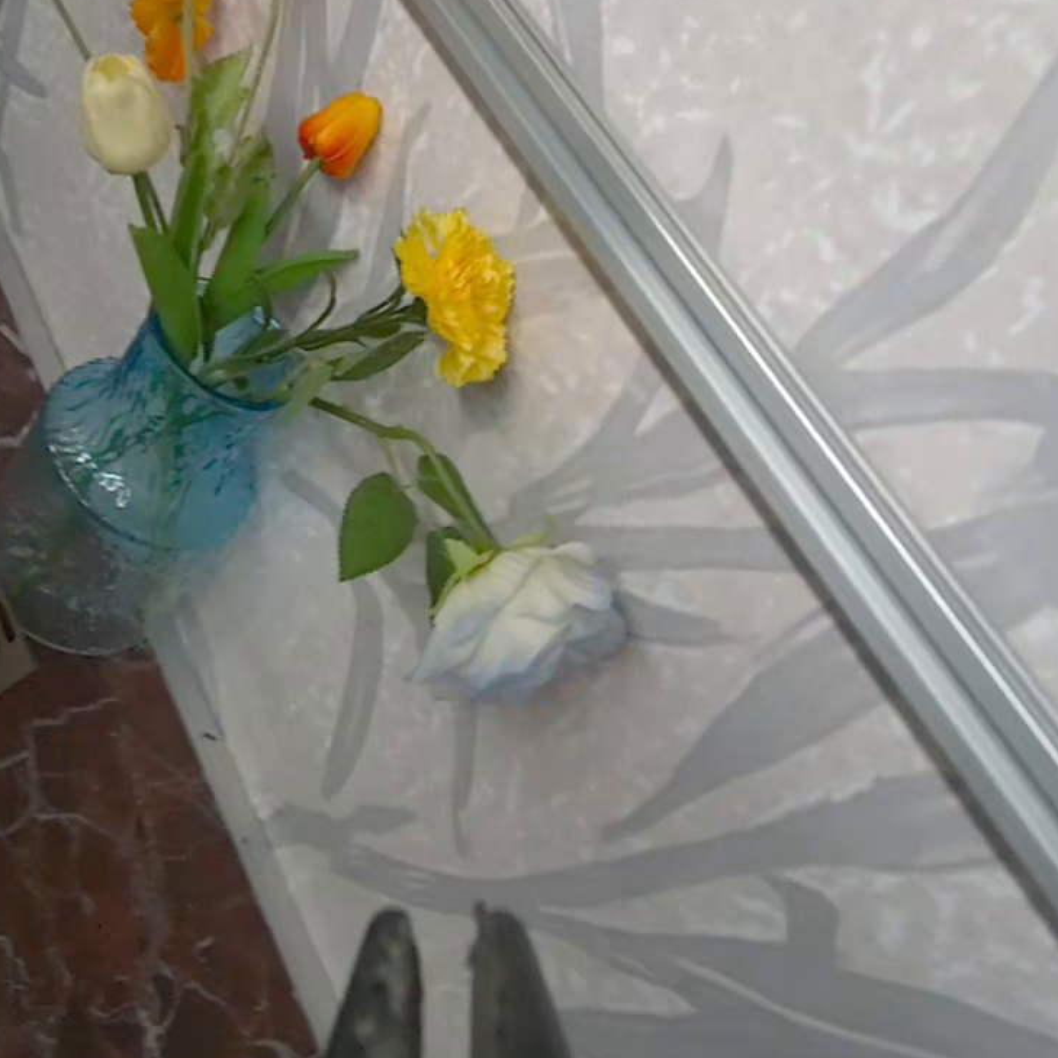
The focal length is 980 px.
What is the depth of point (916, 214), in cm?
35.3
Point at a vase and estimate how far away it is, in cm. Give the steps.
Pixel: (126, 492)
Opposite edges: (31, 435), (223, 543)
Size in pixels = sqrt((223 - 31)^2 + (543 - 435)^2) = 220 px
Physical size: about 11.3 cm
Distance from the camera = focal length * physical size / size in pixels = 980 * 11.3 / 220 = 50.3 cm
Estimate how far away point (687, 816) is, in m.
0.42
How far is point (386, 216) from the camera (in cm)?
51.5
